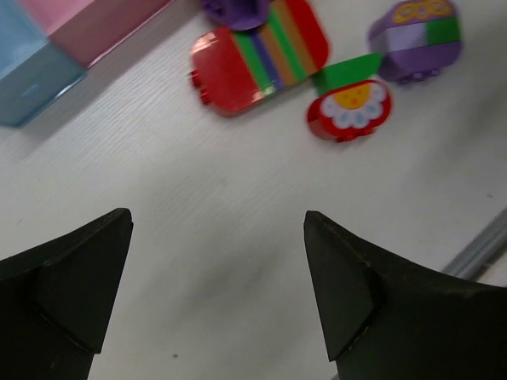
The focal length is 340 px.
Query: Which way should the camera pan to push the green brick at (x=443, y=30) further from the centre of the view, left or right?
Result: left
Query: To push the green brick at (x=443, y=30) aside, should the gripper travel along the left or right part of the frame?
Result: right
